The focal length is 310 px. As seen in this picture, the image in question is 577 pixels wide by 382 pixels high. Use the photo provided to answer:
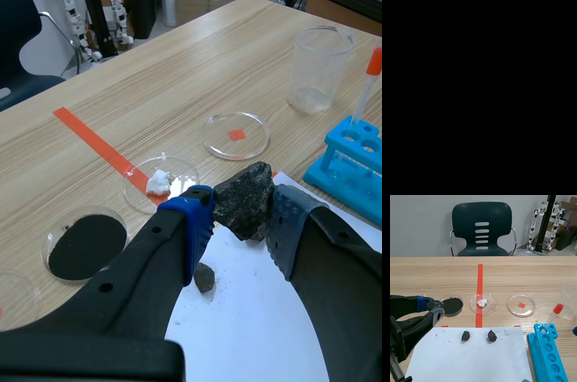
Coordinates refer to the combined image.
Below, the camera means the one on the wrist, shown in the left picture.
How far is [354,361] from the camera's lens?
8.2 centimetres

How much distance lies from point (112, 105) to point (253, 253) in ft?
1.047

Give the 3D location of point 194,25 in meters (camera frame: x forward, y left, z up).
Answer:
(0.640, -0.008, 0.337)

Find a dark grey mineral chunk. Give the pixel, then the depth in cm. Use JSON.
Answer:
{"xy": [243, 195], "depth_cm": 12.7}

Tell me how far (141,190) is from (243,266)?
15.1 centimetres

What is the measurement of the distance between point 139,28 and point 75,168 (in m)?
1.983

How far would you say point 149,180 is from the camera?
37.0 centimetres

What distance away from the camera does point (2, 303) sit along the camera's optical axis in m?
0.303

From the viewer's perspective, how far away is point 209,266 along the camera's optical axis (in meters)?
0.312

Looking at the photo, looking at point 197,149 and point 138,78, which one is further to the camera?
point 138,78

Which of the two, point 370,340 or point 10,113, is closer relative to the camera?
point 370,340

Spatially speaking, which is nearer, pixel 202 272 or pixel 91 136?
pixel 202 272

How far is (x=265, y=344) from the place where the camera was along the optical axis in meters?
0.263

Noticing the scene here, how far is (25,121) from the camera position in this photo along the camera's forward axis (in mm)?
474

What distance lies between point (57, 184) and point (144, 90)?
0.213 meters

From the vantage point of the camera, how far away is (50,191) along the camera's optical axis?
1.269 feet

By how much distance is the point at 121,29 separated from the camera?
1.901 meters

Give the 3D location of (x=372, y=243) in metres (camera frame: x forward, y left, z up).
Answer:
(0.311, -0.187, -0.054)
